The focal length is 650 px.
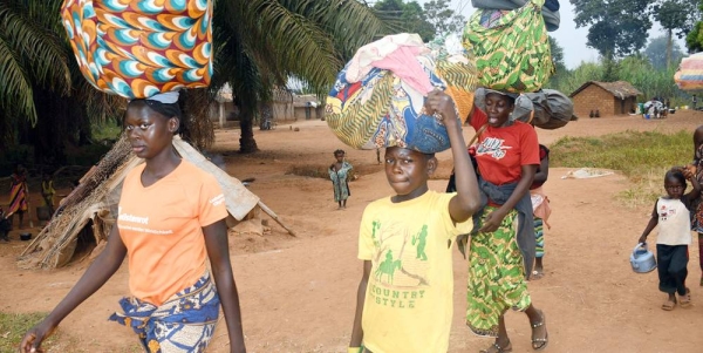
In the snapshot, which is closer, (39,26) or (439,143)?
(439,143)

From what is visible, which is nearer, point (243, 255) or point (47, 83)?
point (243, 255)

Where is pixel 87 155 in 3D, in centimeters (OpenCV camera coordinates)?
(-779, -62, 1922)

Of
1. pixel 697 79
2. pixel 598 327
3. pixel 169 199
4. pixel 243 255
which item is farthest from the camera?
pixel 697 79

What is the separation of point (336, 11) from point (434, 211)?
334 inches

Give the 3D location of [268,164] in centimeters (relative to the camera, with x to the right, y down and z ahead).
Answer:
(-235, -33, 1859)

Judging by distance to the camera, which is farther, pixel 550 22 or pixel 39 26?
pixel 39 26

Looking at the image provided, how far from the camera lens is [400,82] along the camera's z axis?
2424mm

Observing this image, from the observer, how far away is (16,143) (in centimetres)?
2212

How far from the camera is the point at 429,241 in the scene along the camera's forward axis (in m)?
2.46

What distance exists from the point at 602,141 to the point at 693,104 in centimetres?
2175

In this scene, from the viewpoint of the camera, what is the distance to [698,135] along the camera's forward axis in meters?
4.80

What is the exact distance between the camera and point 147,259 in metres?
2.45

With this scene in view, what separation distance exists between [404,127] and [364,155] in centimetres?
1846

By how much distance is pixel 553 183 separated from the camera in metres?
11.4

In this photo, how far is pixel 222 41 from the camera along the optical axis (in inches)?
497

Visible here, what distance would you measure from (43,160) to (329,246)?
11.6 metres

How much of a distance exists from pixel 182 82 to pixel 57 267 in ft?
19.0

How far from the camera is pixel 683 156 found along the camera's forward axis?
1445cm

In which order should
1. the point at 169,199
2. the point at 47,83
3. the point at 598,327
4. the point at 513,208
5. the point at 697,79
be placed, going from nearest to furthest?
1. the point at 169,199
2. the point at 513,208
3. the point at 598,327
4. the point at 697,79
5. the point at 47,83

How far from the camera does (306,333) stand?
4633 millimetres

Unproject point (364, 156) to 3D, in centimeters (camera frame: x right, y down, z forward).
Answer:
(42, -63, 2052)

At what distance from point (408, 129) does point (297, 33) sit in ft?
26.3
